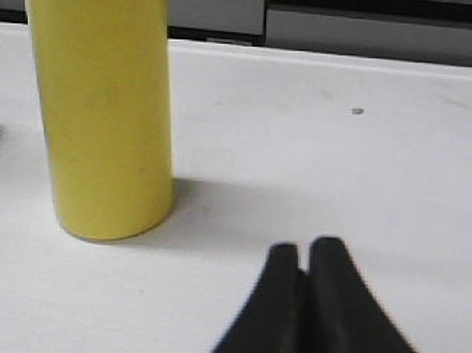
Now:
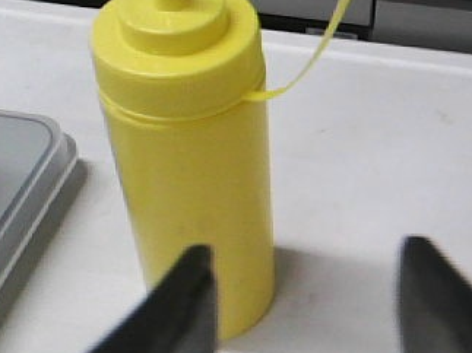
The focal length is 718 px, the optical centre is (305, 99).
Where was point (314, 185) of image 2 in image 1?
[211, 139]
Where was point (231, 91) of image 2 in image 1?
out of view
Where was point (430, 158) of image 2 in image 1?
[313, 120]
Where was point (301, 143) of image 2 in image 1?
[200, 112]
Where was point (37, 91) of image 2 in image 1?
out of view
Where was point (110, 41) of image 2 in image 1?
out of view
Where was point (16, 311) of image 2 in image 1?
out of view
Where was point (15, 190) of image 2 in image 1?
out of view
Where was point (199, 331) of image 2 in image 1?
on the gripper
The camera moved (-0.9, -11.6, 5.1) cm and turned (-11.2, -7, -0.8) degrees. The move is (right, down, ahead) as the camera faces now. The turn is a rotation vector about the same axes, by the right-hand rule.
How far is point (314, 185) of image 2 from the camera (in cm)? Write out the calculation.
Match in image 1: (211, 139)
Lens distortion: small
Corrected for the turn = (211, 139) rotated by (11.2, 7, 0.8) degrees = (300, -3)
Shift in y = -3 - 185 = -188 px
Pixels from centre = -3 - 99 = -102 px
Depth = (focal length · move down - pixels from centre · move ahead) / shift = (718 · (-11.6) - (-102) · 5.1) / (-188) = (-8328.8 - (-520.2)) / (-188) = -7808.6 / (-188) = 41.5 cm
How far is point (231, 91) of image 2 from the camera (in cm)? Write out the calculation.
Match in image 1: out of view, so can't triangulate
Depth by eye ≈ 24.5 cm
